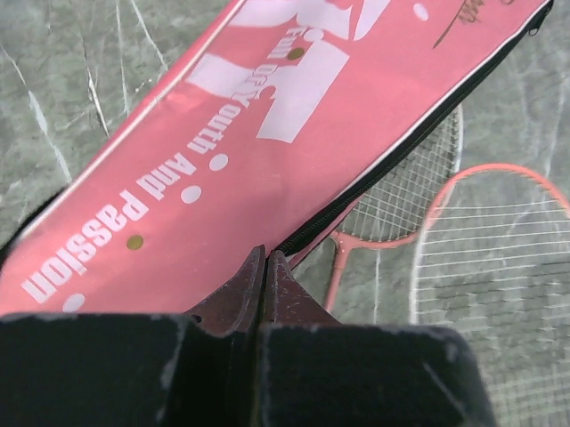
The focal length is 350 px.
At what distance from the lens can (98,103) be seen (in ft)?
0.855

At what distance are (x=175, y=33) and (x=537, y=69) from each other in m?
0.406

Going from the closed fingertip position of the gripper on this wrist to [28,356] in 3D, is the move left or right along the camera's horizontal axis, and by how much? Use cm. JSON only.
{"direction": "left", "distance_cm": 1.8}

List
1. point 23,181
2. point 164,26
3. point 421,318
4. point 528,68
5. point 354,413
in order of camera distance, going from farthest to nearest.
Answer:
1. point 528,68
2. point 421,318
3. point 164,26
4. point 23,181
5. point 354,413

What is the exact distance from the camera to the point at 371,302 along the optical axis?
1.039ft

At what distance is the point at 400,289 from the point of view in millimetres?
327

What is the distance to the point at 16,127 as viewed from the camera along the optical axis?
0.800 feet

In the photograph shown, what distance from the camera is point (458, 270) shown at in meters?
0.348

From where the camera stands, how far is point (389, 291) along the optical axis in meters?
0.323

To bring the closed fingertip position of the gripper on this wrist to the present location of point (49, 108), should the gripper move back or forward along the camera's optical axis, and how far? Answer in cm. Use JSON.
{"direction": "forward", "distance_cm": 10.1}

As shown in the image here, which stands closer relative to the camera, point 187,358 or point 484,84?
point 187,358

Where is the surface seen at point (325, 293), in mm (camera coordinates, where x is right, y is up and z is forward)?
(36, -67, 304)

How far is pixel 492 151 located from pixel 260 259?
0.350m

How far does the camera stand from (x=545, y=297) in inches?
15.00

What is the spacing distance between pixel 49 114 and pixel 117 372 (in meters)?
0.283

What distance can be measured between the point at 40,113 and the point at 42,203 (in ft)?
0.215

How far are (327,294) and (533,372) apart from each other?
10.08 inches

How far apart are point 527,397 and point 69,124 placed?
19.70 inches

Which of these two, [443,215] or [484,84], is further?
[484,84]

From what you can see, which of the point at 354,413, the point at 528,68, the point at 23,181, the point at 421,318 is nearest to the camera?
the point at 354,413

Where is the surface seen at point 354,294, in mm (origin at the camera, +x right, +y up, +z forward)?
(64, -71, 312)

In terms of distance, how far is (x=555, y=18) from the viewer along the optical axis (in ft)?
1.377

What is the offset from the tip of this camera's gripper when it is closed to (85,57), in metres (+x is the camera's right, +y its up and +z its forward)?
(-0.144, 0.137, 0.111)

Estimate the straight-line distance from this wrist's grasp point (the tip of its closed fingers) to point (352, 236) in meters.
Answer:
0.176

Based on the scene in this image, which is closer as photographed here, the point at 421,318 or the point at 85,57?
the point at 85,57

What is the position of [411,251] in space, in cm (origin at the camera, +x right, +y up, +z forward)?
(12.3, -3.4, 33.4)

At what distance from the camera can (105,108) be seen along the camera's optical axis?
26.2cm
